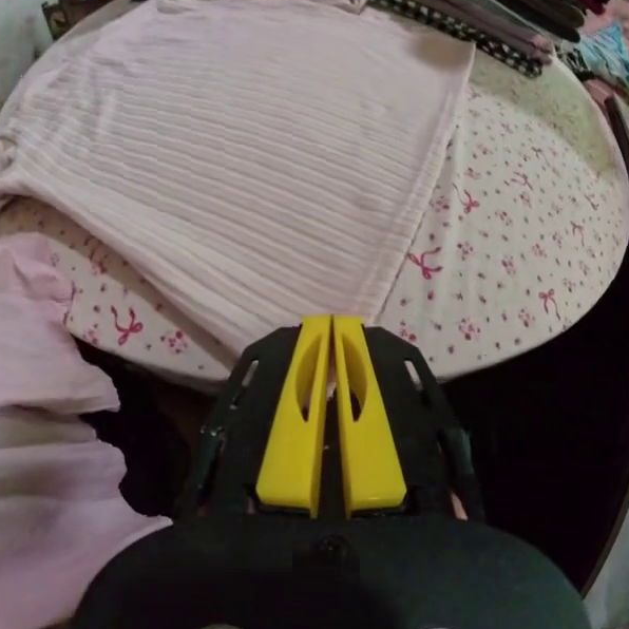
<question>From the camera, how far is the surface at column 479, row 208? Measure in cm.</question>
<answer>27.5 centimetres</answer>
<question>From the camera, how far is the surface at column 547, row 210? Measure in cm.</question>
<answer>28.7 centimetres</answer>
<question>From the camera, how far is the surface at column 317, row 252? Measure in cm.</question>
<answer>24.0 centimetres</answer>
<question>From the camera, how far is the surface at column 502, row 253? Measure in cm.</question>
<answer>26.2 centimetres</answer>
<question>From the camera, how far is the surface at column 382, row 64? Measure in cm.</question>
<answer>33.3 centimetres</answer>
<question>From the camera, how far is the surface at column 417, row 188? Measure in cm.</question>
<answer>26.3 centimetres</answer>
